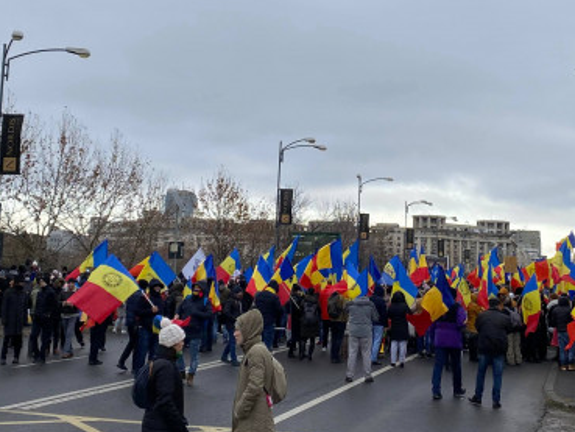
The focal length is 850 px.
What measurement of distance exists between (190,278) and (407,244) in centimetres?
3376

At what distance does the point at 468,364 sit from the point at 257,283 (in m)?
5.25

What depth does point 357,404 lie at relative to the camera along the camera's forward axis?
13.2 m

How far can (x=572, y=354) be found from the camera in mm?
19513

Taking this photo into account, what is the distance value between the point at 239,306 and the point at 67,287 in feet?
20.1

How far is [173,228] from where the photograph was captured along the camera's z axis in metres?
49.4

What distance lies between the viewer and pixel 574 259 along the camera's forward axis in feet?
90.2

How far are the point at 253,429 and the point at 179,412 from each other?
0.59 metres

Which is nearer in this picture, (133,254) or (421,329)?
(421,329)

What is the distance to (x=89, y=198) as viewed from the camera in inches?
1636

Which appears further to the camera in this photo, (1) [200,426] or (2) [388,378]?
(2) [388,378]

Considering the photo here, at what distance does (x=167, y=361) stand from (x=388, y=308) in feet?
38.5

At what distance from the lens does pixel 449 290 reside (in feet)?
51.6

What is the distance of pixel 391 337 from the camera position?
1798cm

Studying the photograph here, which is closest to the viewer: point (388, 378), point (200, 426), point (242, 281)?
point (200, 426)

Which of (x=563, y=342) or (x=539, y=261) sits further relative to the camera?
(x=539, y=261)

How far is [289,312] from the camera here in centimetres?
2144

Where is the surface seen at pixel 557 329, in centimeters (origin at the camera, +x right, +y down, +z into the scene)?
(590, 248, 1853)

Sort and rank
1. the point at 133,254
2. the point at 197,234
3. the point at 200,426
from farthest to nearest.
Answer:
the point at 197,234 → the point at 133,254 → the point at 200,426

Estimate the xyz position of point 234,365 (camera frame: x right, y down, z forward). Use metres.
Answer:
(-1.05, 3.01, 17.72)

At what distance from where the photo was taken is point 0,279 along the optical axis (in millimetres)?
18773

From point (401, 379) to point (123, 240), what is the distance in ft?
124

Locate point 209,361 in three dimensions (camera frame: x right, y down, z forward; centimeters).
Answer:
(-164, 308, 1876)
